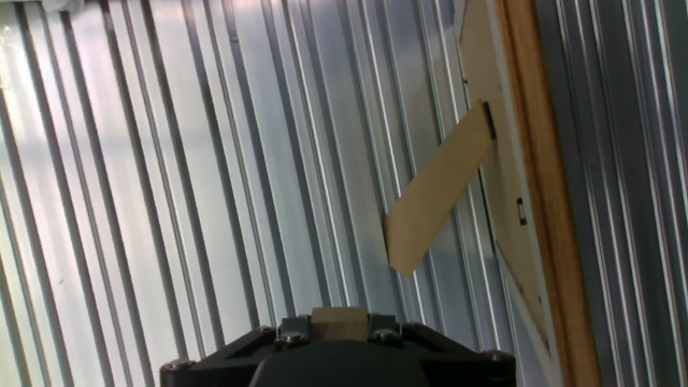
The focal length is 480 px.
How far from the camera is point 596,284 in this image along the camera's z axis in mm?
573

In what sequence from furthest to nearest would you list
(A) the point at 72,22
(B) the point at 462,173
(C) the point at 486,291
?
1. (C) the point at 486,291
2. (A) the point at 72,22
3. (B) the point at 462,173

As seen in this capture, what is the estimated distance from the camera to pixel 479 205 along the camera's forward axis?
1.793 feet

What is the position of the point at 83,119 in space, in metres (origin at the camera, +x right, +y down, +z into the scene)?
(-0.268, -0.071, 0.496)

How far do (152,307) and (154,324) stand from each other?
0.017 m

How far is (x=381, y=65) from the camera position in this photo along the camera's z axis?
0.528m

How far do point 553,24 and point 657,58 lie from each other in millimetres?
133

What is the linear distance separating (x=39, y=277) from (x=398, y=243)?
371 mm

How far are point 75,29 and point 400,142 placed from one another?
1.153 feet

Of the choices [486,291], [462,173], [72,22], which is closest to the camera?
[462,173]

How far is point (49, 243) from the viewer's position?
49.9cm

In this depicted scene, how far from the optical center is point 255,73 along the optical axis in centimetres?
51.3

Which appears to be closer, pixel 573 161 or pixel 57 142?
pixel 57 142

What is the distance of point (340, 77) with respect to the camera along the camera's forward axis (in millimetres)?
524

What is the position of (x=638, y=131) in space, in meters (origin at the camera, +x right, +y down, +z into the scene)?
(0.339, -0.067, 0.568)

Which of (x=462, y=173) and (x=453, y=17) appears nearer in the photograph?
(x=462, y=173)

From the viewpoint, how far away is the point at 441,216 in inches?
16.13

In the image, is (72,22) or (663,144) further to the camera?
(663,144)

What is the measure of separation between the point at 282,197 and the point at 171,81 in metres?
0.165

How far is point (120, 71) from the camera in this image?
0.498 metres

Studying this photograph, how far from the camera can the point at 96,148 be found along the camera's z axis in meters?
0.499

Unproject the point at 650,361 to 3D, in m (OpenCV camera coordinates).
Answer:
(0.366, 0.208, 0.586)

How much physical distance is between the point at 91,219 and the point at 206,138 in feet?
0.472
